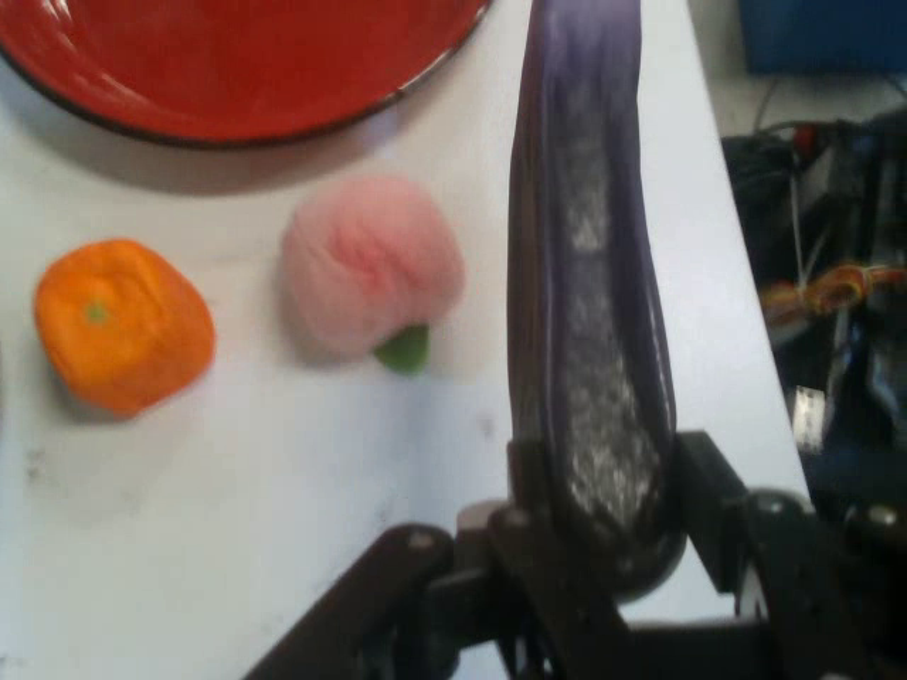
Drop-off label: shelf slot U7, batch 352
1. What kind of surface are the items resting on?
They are on a white tabletop with some smudges and marks.
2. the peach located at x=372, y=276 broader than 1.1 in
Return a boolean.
true
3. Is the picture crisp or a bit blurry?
The picture is a bit blurry and soft.
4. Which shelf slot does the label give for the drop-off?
Slot U7
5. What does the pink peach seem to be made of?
It looks like a soft, foam-like or fuzzy artificial material.
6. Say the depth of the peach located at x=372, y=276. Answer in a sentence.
The peach located at x=372, y=276 sits about 12.0 in away.
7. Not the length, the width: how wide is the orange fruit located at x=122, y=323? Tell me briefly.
Maybe 2.5 in.
